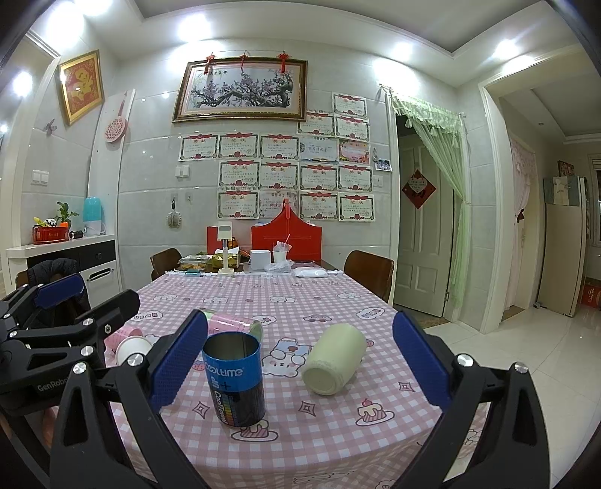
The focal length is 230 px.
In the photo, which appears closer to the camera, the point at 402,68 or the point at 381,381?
the point at 381,381

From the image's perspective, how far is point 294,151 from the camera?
4.867ft

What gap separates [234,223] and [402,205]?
6.088 ft

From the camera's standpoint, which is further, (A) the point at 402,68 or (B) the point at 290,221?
(A) the point at 402,68

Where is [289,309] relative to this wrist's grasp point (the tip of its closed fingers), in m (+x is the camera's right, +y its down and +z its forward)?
(-0.028, 0.138, 0.495)

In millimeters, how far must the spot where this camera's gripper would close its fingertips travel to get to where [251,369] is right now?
130

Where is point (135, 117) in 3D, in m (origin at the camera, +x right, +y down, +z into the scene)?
(-1.258, -0.984, 1.241)

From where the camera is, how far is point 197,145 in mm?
1373

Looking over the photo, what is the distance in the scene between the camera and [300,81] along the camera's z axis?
4.609 feet

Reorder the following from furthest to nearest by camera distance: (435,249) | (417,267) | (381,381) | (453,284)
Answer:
(417,267)
(435,249)
(453,284)
(381,381)

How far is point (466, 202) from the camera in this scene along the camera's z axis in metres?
1.735

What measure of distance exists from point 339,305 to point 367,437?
0.466 m

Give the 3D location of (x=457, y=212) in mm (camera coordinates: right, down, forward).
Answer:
(1524, -324, 1842)

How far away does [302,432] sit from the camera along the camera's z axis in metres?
0.211

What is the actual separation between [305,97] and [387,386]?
171.4 cm

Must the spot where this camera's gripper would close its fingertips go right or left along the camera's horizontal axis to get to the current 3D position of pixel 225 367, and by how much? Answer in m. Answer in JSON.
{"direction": "left", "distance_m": 0.073}

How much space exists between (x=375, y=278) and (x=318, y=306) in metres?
0.440

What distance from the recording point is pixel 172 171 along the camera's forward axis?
136.5cm

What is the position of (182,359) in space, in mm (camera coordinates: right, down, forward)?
(-50, 49, 82)

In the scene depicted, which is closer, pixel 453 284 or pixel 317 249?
pixel 317 249

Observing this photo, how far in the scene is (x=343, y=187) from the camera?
156.3 centimetres

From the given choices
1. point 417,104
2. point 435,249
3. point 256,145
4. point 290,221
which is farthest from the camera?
point 435,249

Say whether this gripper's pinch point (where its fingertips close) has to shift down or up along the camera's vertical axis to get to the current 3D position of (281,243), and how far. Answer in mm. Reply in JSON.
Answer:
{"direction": "up", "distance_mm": 47}

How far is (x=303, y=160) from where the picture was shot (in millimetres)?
1500

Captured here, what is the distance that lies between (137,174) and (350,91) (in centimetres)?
170.8

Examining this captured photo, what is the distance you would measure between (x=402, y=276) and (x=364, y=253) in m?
1.549

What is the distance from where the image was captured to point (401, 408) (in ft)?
0.781
